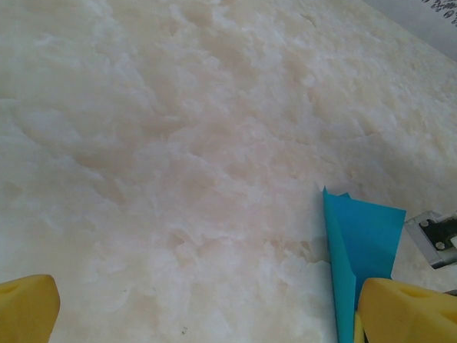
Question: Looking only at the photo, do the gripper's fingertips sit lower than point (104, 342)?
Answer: no

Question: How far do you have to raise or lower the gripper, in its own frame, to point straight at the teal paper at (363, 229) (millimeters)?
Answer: 108 down

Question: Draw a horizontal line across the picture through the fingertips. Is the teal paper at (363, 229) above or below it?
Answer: above

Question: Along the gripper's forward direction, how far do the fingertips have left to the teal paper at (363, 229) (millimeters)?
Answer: 188

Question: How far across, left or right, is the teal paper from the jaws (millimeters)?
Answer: 160 right

